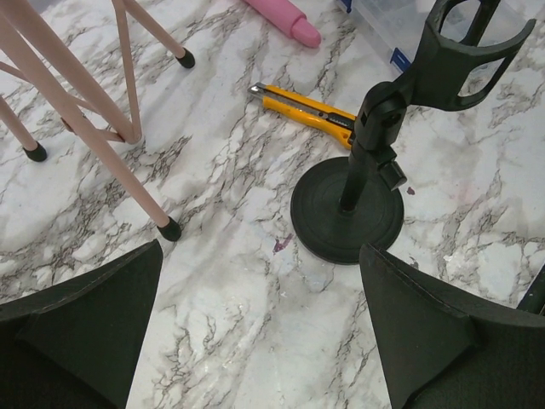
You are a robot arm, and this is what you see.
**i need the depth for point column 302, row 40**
roughly 41.4 cm

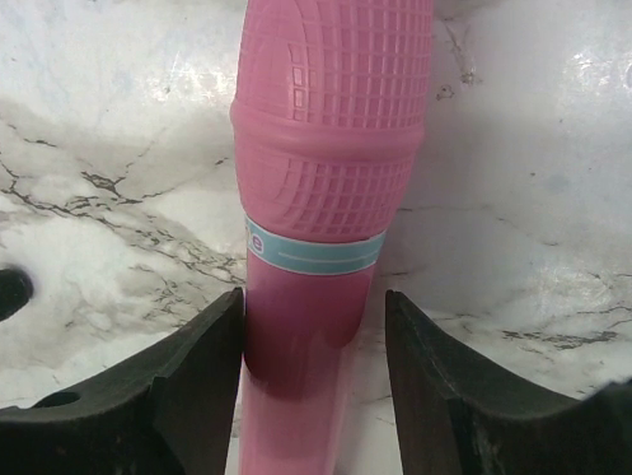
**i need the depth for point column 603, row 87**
roughly 11.8 cm

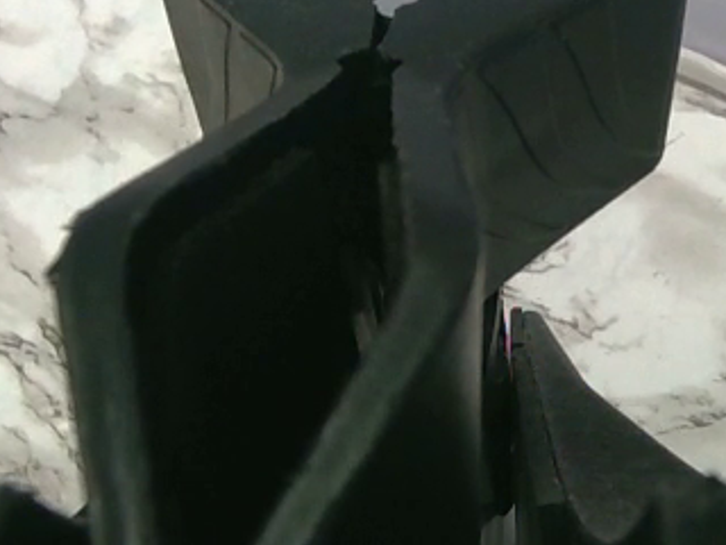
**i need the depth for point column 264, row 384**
roughly 6.9 cm

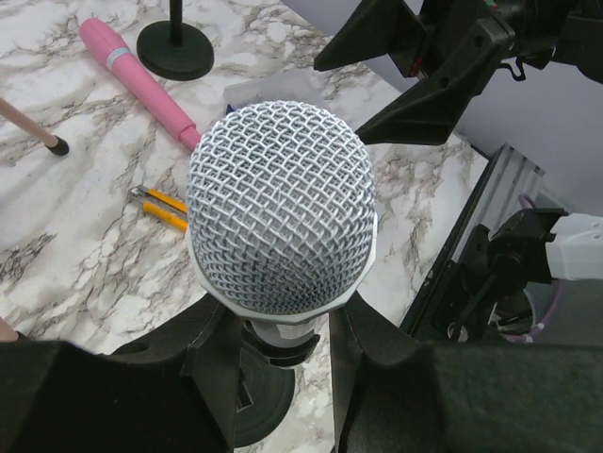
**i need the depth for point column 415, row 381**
roughly 3.2 cm

